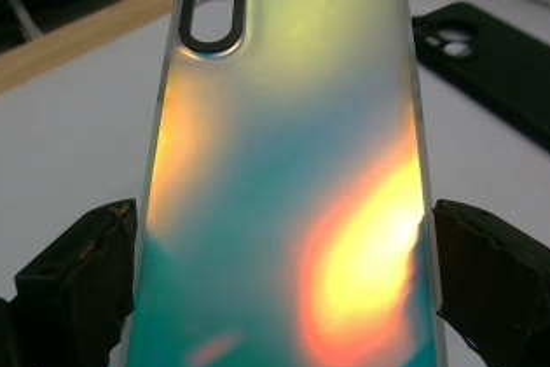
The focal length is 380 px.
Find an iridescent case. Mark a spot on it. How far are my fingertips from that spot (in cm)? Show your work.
Where the fingertips would meet: at (280, 235), depth: about 11.4 cm
Iridescent case: at (271, 175), depth: about 8.7 cm
Forward = object depth - fingertip depth = 8.7 - 11.4 = -2.7 cm
Right of the fingertips: about -0.4 cm
Down from the fingertips: about -1.5 cm
Straight-line distance = sqrt(forward^2 + right^2 + down^2) = sqrt((-2.7)^2 + (-0.4)^2 + (-1.5)^2) = 3.1 cm
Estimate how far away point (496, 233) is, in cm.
7.3
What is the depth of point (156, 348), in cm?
8.0
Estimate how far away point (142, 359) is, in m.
0.080
